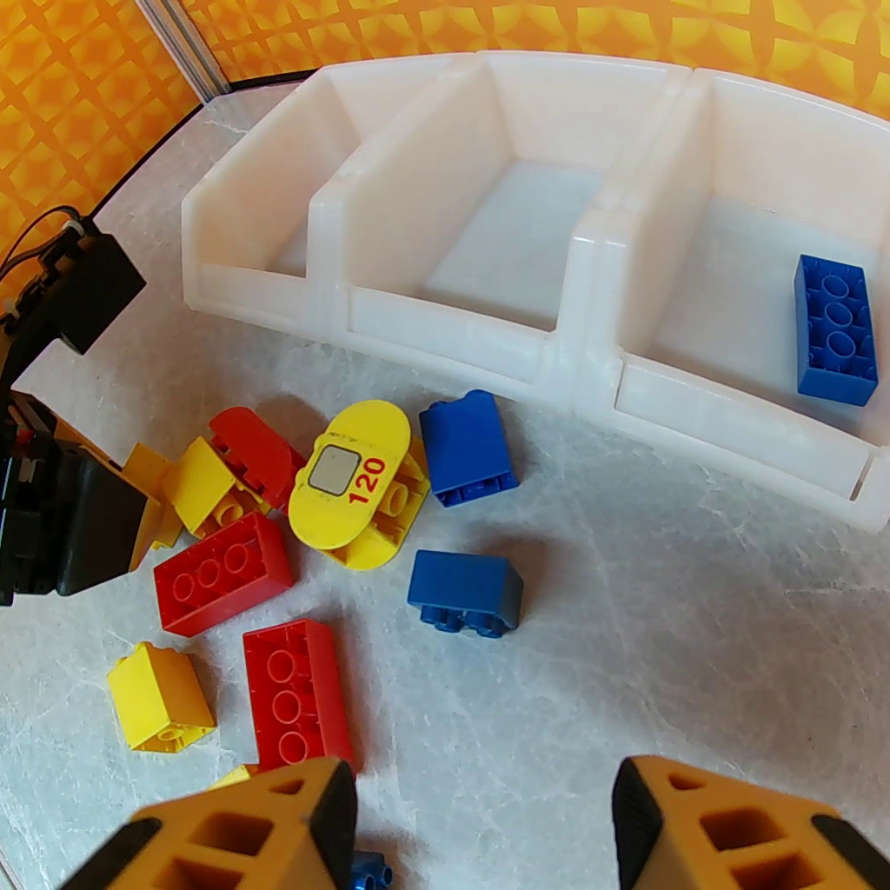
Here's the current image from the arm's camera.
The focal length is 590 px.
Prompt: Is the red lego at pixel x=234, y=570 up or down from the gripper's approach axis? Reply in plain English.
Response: In the gripper's own frame, the vertical direction toward the red lego at pixel x=234, y=570 is down.

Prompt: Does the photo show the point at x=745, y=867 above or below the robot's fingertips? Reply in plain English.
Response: The point at x=745, y=867 appears below the robot's fingertips in the photo.

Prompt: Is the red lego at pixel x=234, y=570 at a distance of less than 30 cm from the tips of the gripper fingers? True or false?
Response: true

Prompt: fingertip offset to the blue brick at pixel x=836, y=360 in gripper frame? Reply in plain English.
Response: 14.2 cm right, 3.8 cm up and 13.3 cm forward in the gripper frame.

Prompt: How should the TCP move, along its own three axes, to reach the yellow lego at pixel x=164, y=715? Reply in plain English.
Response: The TCP reaches the yellow lego at pixel x=164, y=715 after a tool-frame translation of 12.6 cm left, 9.1 cm down and 7.3 cm forward.

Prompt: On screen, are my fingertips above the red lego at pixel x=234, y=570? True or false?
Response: False.

